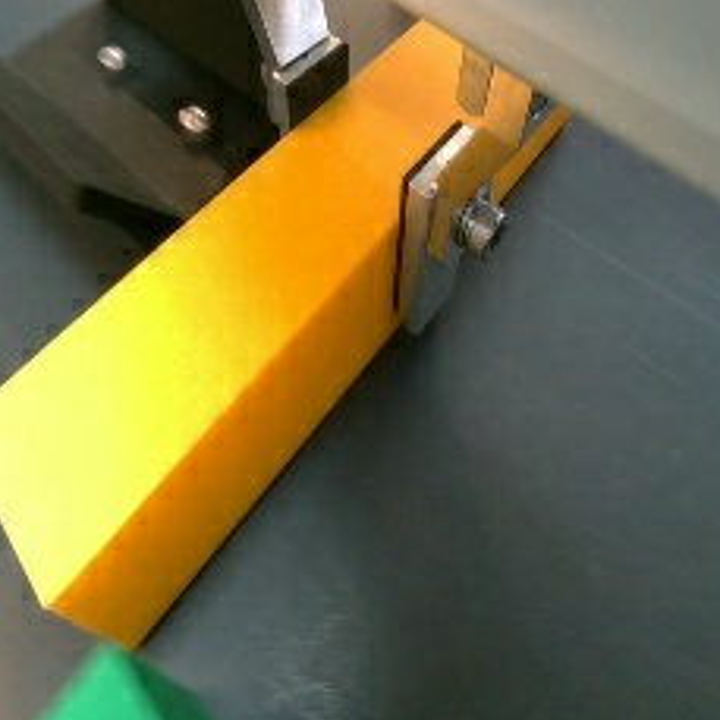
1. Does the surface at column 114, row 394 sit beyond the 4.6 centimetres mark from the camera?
yes
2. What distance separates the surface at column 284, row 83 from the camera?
12.5 centimetres
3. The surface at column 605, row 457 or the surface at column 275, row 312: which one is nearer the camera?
the surface at column 275, row 312
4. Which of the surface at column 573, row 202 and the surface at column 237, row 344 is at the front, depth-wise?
the surface at column 237, row 344
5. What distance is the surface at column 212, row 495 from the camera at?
10.6 centimetres
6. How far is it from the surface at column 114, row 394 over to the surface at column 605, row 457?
12.3 centimetres
